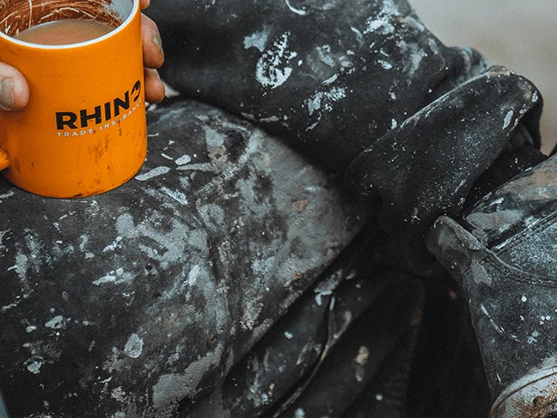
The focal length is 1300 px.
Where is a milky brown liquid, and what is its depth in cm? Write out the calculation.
Location: (65, 32)
Edges: (14, 37), (114, 27)
Size in the image = √((114 - 14)² + (37 - 27)²) = 100 px
Actual size ≈ 4.8 cm
Depth = focal length · actual size / size in the image = 1300 · 4.8 / 100 = 62.4 cm
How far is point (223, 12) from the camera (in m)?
0.738
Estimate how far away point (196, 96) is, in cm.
76.3
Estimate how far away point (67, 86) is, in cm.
59.6
